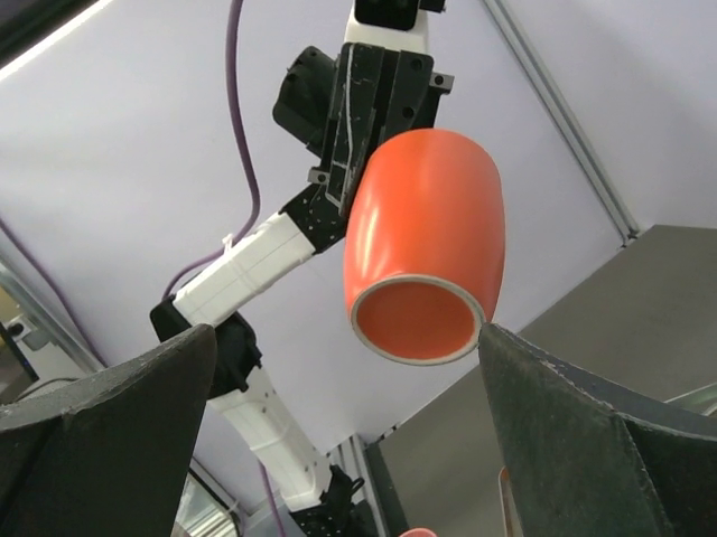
The cup at pixel (431, 229) — depth? A rough figure will do. 18 cm
What is the distance between the camera and point (278, 63)? A rough figure will do. 79 cm
Along the viewing direction, how far away is point (695, 90)? A rough figure will do. 62 cm
